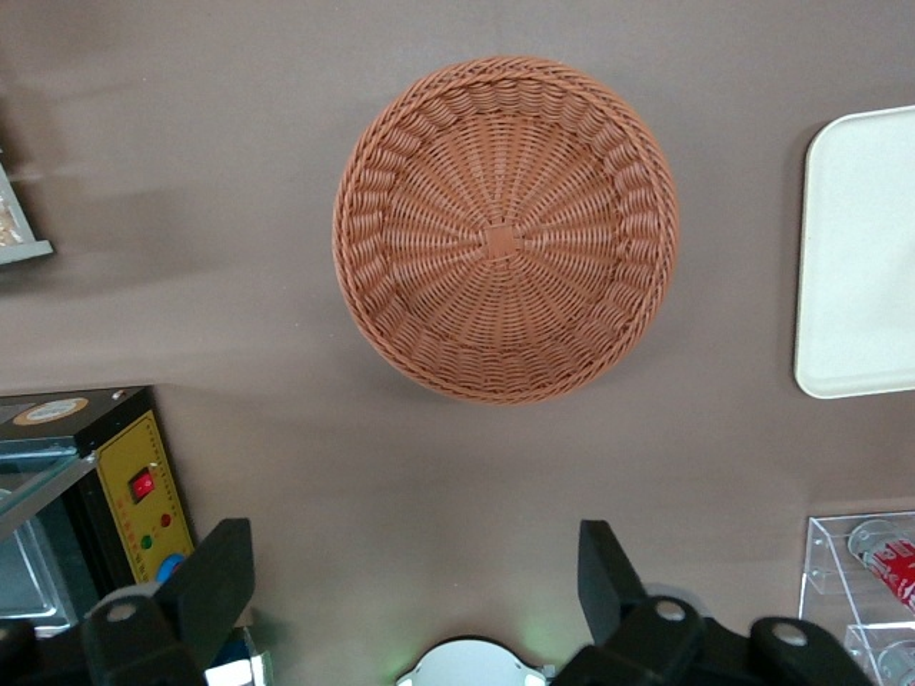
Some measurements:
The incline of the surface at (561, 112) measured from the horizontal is 60 deg.
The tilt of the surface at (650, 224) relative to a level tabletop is 63 deg.
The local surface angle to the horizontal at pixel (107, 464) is 90 deg.
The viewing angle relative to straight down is 18 deg.
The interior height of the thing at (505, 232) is 4.5 cm.
